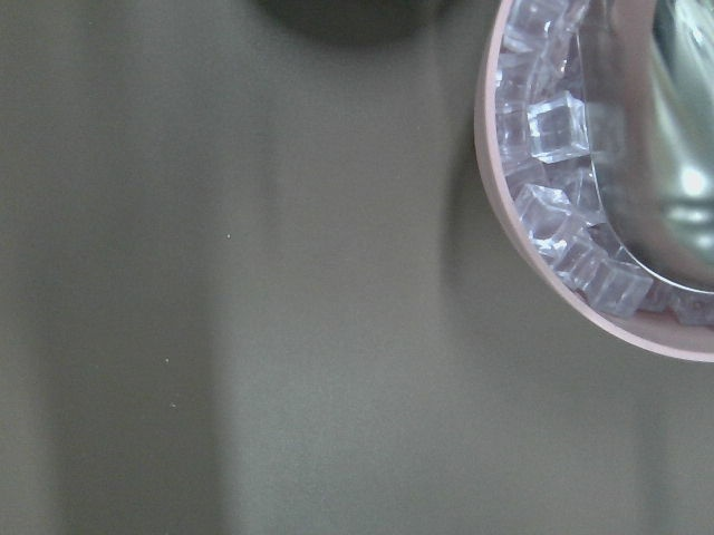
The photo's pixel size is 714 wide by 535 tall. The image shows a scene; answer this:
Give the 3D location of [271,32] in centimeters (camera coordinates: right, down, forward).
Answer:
(-4.5, -12.2, 26.9)

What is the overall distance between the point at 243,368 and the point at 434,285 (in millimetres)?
115

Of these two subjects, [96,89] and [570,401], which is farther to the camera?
[570,401]

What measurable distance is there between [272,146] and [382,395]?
5.92 inches

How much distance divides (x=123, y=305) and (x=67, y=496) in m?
0.111

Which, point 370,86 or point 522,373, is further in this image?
point 522,373

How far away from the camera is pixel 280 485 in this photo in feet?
0.961

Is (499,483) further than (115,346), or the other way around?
(499,483)

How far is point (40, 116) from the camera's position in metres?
0.262

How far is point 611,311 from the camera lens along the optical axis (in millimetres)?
227

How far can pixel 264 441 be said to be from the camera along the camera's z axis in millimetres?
290

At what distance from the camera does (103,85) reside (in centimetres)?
26.3

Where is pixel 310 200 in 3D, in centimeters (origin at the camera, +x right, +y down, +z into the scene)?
(-2.6, -3.6, 27.9)

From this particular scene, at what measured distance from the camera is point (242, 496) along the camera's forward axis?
0.291 metres

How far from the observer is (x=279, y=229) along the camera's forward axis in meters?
0.279

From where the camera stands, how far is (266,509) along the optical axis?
0.293 metres

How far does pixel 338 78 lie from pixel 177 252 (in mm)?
126

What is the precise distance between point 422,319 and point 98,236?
7.06 inches

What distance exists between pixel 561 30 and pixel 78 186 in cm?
24.5

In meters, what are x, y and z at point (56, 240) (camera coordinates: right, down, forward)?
(-0.157, -0.013, 0.269)

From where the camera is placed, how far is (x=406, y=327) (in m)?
0.291
